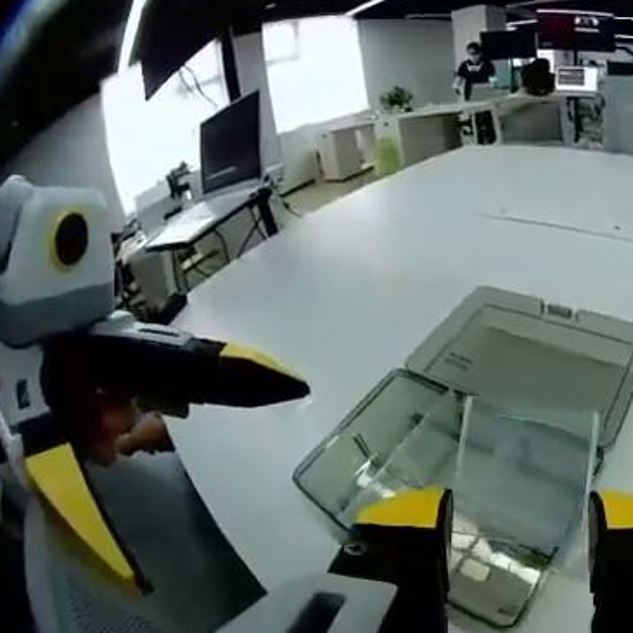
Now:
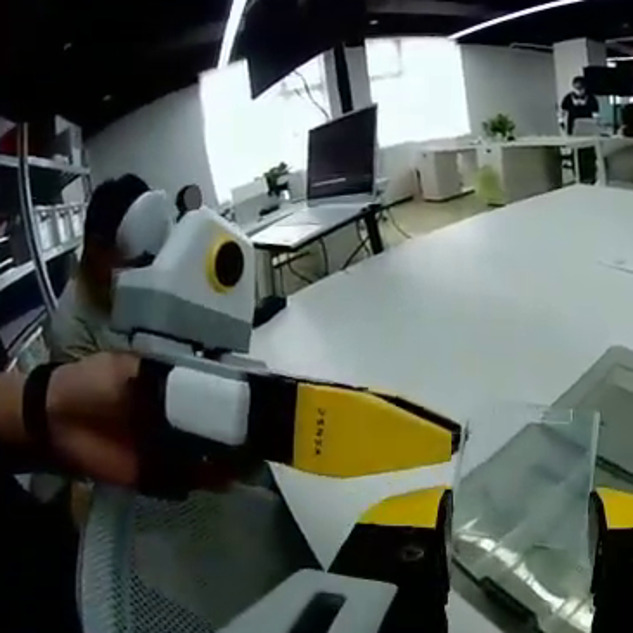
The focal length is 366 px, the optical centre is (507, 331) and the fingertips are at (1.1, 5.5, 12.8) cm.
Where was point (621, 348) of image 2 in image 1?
[488, 288]
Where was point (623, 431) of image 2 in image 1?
[492, 367]
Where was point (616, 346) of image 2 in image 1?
[482, 287]
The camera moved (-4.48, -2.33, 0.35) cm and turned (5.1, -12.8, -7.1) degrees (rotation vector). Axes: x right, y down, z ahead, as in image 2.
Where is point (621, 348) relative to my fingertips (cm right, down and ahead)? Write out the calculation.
In image 1: (488, 288)
Lens distortion: too large to triangulate
Depth: about 33.3 cm
Right of the camera: about 10.8 cm
Down from the camera: about 1.6 cm
From the fingertips = (right, down, depth) - fingertips = (10.8, 1.6, 33.3) - (1.1, 5.5, 12.8) = (9.7, -3.9, 20.5) cm
Between the fingers? no
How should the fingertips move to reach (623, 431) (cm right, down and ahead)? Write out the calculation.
In image 1: (492, 367)
Lens distortion: too large to triangulate
Depth: about 26.8 cm
Right of the camera: about 9.1 cm
Down from the camera: about 7.8 cm
From the fingertips = (right, down, depth) - fingertips = (9.1, 7.8, 26.8) - (1.1, 5.5, 12.8) = (8.0, 2.3, 14.0) cm
Between the fingers? no
